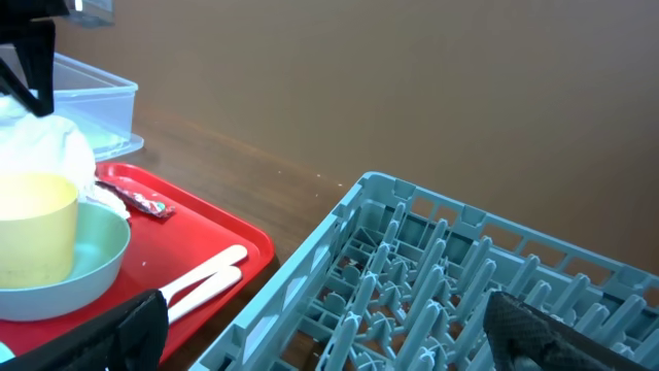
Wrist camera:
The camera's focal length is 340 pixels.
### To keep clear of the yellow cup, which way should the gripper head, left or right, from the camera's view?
right

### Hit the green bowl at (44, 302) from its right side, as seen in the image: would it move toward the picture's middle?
no

